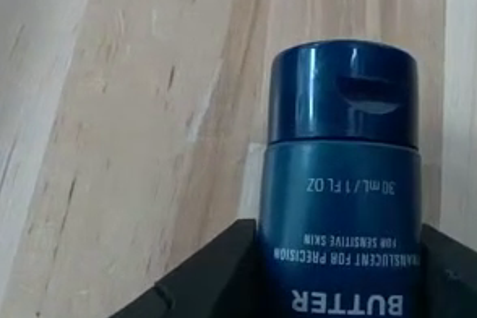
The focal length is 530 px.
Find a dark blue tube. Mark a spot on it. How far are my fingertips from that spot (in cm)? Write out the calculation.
Where the fingertips would meet: at (331, 255), depth ~ 11.0 cm
Dark blue tube: at (339, 240), depth ~ 8.6 cm
Forward = object depth - fingertip depth = 8.6 - 11.0 = -2.4 cm
Right of the fingertips ~ -0.1 cm
Down from the fingertips ~ -0.6 cm
Straight-line distance = sqrt(forward**2 + right**2 + down**2) = sqrt((-2.4)**2 + (-0.1)**2 + (-0.6)**2) = 2.5 cm
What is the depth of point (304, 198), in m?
0.09
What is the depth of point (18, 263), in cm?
10.6
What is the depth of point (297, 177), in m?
0.09
